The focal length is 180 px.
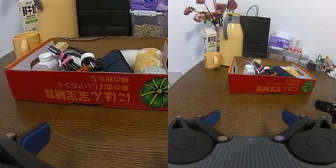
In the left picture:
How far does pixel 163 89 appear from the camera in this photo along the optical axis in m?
0.27

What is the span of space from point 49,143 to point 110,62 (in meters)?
0.20

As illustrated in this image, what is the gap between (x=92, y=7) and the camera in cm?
63.9

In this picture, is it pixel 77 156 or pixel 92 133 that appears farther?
pixel 92 133

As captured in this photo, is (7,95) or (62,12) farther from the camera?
(62,12)

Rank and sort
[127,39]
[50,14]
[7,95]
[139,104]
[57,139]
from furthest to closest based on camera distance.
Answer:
[50,14] > [127,39] > [7,95] > [139,104] > [57,139]

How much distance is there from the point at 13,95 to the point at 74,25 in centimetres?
33.7

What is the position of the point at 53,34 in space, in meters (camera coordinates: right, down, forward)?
(-0.100, -0.159, 0.577)

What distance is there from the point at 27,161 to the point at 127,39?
446 mm

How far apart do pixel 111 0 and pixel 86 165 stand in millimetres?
555

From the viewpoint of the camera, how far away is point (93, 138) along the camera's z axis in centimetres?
25.9

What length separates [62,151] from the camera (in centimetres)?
24.4

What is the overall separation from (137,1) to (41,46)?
13.51 inches

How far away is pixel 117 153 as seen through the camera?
22.9cm

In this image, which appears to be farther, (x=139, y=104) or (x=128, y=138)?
(x=139, y=104)

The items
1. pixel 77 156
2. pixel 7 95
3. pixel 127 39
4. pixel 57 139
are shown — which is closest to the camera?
pixel 77 156

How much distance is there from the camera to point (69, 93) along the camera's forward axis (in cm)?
32.2

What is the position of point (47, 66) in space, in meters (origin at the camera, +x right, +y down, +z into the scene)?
(-0.071, -0.033, 0.356)

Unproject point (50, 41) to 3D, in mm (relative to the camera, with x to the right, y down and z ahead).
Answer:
(-98, -119, 510)

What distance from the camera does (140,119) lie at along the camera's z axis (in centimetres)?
28.1

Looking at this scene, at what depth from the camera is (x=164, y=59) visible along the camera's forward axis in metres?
0.42

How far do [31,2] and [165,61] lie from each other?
1.763 feet

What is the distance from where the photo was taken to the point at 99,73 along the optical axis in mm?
284
